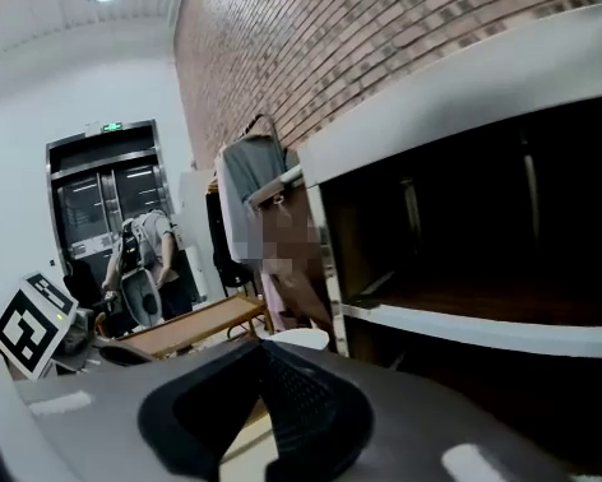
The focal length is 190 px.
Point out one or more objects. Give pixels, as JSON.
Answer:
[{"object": "person", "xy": [156, 254]}]

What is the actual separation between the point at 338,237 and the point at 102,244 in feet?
11.514

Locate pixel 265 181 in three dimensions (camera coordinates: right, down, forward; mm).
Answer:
(-156, -275, 860)

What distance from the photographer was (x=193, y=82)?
202.1 cm

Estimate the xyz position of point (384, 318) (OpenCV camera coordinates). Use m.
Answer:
(0.142, 0.126, 0.305)

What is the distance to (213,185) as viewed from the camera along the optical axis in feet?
3.927

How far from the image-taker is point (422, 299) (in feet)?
1.089

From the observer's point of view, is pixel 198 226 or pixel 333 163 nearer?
pixel 333 163

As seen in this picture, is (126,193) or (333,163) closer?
(333,163)

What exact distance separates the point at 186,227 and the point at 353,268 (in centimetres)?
226.7

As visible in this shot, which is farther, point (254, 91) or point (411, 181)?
point (254, 91)

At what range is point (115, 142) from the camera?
2.096 m

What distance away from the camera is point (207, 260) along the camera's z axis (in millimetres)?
2064

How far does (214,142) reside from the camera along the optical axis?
1.928 meters

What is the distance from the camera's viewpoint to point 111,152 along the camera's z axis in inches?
81.41

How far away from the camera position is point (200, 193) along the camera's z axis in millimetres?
2058

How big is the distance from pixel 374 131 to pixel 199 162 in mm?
3058

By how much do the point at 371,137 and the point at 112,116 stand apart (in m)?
4.036
